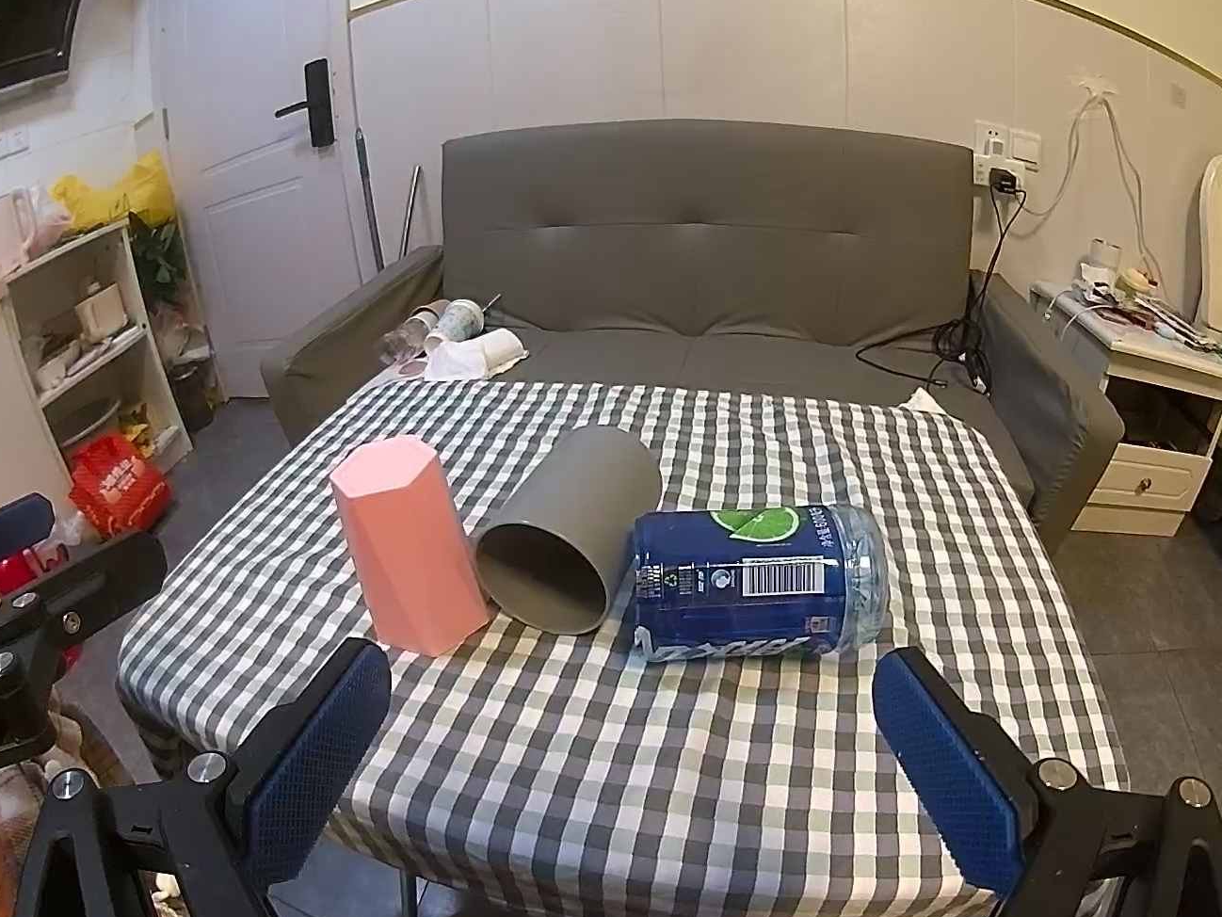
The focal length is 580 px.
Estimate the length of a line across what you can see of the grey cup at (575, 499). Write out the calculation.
Physical size ≈ 11.4 cm
Edges: (522, 621), (607, 426)
Apparent size = √((607 − 522)² + (621 − 426)²) = 213 px
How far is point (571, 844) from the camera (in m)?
0.192
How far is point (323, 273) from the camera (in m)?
1.450
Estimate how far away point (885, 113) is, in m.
0.972
